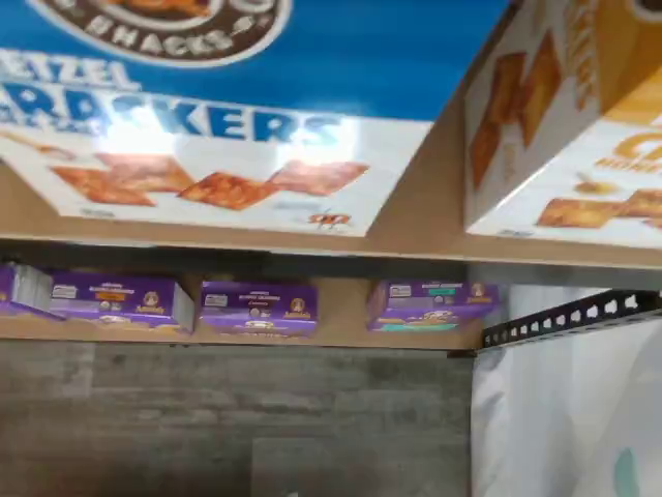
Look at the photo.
1. I wonder if the spot at [6, 351] is further away from the camera than the spot at [330, 57]. Write 1 for yes and 0 for no.
1
2. Give me the depth of the spot at [89, 77]. Use a full sentence.
In camera coordinates, the spot at [89, 77] has a depth of 0.159 metres.
3. Can you tell if the spot at [615, 346] is more than 0.4 metres away from the camera? Write 1 for yes and 0 for no.
1
4. Could you estimate how far the spot at [267, 333] is from the camera? Use a full sentence.
Relative to the camera, the spot at [267, 333] sits at a depth of 0.860 metres.
5. Please identify which of the spot at [58, 384] and the spot at [206, 59] is nearest the camera. Use a full sentence.
Weighing the spot at [58, 384] against the spot at [206, 59] for camera distance, the nearer is the spot at [206, 59].
6. Find the real distance, not the image one, between the spot at [6, 351] and the spot at [58, 384]. Reply in plain English.
Straight-line distance, the spot at [6, 351] to the spot at [58, 384]: 0.096 metres.
